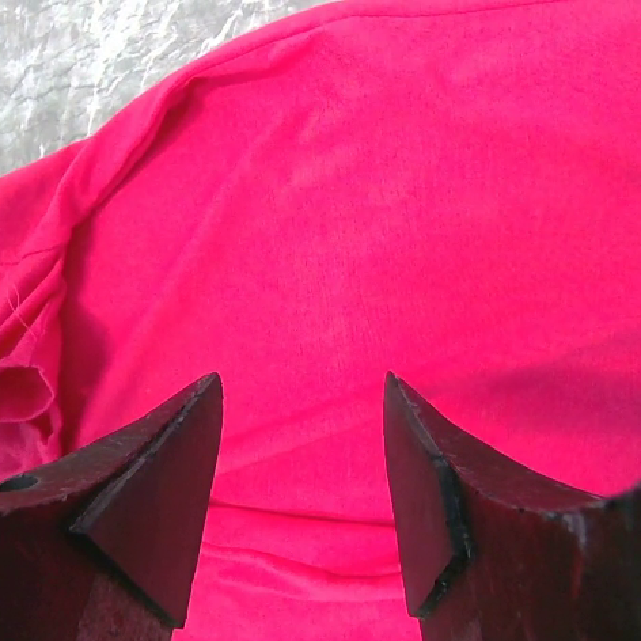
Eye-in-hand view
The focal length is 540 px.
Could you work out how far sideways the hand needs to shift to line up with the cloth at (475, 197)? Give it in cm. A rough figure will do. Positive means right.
+6
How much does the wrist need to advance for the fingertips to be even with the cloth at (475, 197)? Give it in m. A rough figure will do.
0.08
